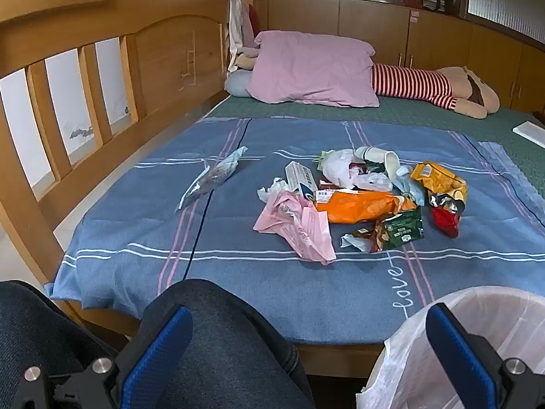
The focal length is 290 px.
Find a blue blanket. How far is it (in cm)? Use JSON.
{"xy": [132, 244], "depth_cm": 39.2}
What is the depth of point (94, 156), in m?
0.460
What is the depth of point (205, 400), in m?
0.160
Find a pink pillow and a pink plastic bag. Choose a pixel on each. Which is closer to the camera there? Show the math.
Pink pillow: pixel (305, 68), depth ≈ 97.5 cm
Pink plastic bag: pixel (289, 215), depth ≈ 39.8 cm
Depths: 39.8 < 97.5
Closer: pink plastic bag
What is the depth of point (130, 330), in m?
0.360
